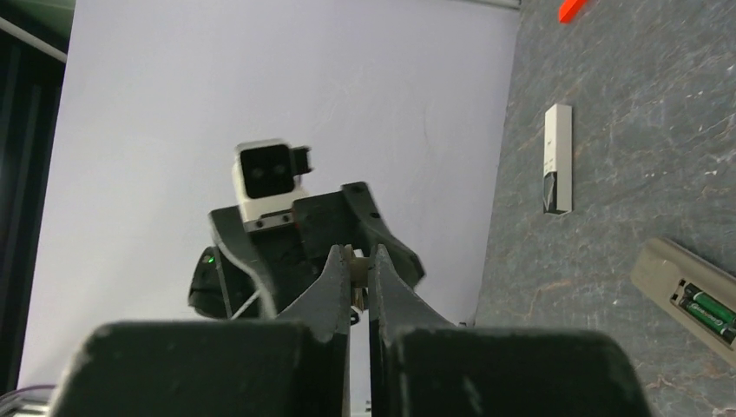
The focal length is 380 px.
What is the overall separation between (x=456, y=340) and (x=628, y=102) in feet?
1.58

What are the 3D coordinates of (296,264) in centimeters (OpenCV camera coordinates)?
(-5.0, 4.0, 27.2)

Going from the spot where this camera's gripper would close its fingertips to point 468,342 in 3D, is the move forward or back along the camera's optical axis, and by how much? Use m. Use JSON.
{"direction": "back", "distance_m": 0.116}

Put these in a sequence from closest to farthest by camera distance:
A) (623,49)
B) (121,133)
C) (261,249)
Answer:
(261,249) < (623,49) < (121,133)

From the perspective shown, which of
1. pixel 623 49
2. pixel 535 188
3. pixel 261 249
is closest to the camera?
pixel 261 249

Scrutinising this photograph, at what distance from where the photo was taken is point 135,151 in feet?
2.60

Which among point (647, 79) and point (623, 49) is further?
point (623, 49)

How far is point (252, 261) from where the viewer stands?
219mm

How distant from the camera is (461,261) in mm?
830

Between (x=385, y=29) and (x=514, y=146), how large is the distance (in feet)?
1.25

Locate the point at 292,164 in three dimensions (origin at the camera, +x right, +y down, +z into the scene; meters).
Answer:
(-0.060, -0.037, 0.306)

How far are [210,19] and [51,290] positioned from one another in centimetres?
66.7

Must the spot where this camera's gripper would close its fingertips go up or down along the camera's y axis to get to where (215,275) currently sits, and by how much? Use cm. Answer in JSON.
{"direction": "down", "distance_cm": 3.9}

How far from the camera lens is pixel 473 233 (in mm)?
830

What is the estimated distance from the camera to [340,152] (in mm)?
814

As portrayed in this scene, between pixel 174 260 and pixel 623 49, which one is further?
pixel 174 260

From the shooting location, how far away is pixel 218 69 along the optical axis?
79.9 centimetres

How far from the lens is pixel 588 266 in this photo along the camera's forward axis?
43.1cm

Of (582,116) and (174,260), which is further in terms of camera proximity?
(174,260)

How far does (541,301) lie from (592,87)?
291 millimetres

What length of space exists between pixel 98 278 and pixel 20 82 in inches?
41.67

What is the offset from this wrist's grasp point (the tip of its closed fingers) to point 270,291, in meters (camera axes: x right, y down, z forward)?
(-0.048, 0.026, 0.045)

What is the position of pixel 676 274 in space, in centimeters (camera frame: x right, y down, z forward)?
(24.5, 5.1, 29.3)

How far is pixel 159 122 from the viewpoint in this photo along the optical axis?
0.79 m

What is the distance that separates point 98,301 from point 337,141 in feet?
2.01

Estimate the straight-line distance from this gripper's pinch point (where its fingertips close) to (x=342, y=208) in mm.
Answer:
146

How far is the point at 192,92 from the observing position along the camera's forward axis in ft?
2.61
